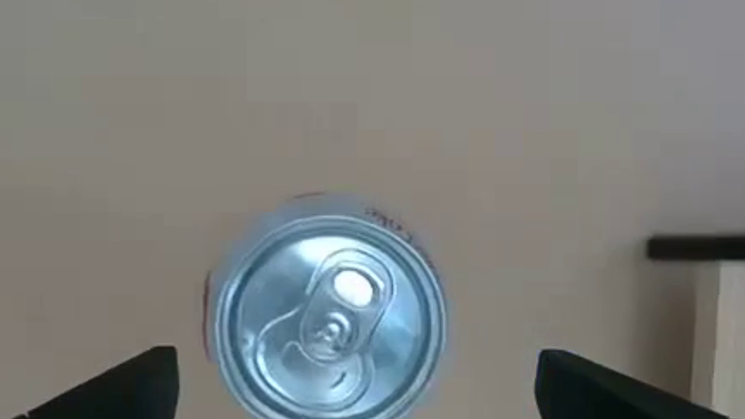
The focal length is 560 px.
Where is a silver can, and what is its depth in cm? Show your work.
Pixel: (326, 307)
Edge pixels: (250, 412), (406, 231)
Size in pixels = √((406 - 250)² + (412 - 231)²) = 239 px
True size ≈ 5.6 cm
Distance = focal length × true size / size in pixels = 560 × 5.6 / 239 = 13.1 cm
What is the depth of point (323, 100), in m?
0.25
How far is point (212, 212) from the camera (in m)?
0.25
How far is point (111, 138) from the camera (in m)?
0.24
